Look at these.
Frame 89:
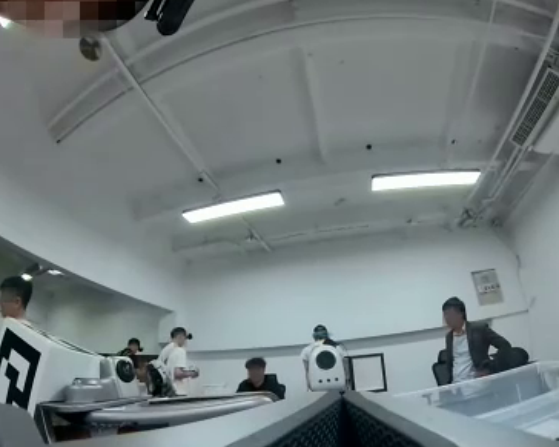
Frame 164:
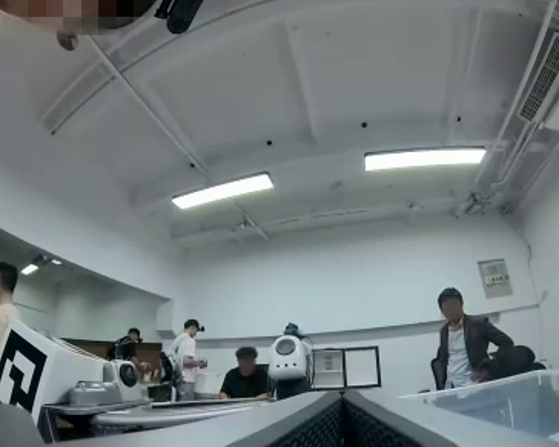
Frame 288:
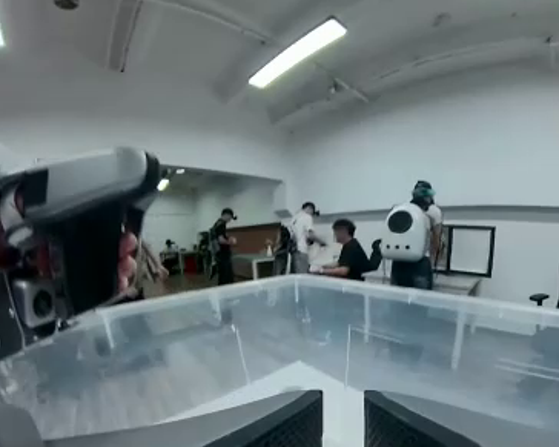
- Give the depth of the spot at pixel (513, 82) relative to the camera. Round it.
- It's roughly 1.5 metres from the lens.
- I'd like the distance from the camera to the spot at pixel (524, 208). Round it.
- Around 1.5 metres.
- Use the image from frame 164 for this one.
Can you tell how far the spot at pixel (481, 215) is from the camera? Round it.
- Depth: 2.7 metres.
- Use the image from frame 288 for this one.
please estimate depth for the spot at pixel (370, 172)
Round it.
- Estimated at 3.0 metres.
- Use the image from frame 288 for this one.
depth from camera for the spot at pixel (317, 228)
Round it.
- It's roughly 3.9 metres from the lens.
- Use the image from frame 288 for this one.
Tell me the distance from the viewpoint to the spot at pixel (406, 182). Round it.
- Roughly 2.5 metres from the viewpoint.
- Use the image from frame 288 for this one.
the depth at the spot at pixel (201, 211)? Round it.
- Depth: 8.0 metres.
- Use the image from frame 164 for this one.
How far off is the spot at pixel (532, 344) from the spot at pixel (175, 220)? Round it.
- I get 5.7 metres.
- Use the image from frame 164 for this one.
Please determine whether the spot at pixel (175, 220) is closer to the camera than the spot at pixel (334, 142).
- No
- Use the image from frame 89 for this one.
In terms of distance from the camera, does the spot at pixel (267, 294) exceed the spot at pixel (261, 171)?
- Yes
